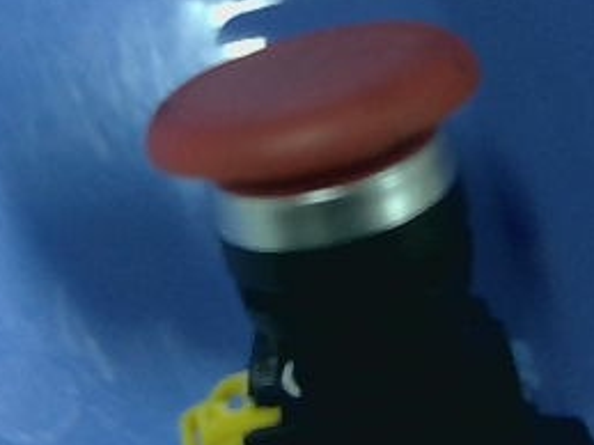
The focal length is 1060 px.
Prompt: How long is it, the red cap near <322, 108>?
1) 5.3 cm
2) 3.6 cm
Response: 2

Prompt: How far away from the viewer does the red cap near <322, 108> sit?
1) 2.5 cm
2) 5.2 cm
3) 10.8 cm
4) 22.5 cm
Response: 3

